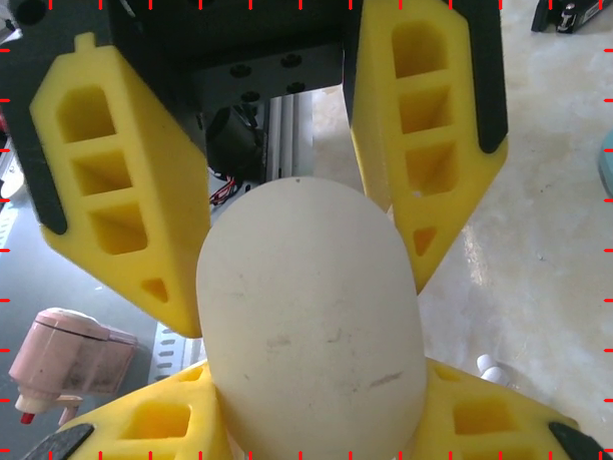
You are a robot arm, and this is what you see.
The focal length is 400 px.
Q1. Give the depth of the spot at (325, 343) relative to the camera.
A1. 6.8 cm

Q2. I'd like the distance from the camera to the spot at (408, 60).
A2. 8.6 cm

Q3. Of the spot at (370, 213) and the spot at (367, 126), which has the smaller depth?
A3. The spot at (370, 213)

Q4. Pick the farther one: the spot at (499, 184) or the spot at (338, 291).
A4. The spot at (499, 184)

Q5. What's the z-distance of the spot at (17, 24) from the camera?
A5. 7.6 cm

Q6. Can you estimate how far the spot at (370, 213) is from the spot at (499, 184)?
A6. 28.5 cm

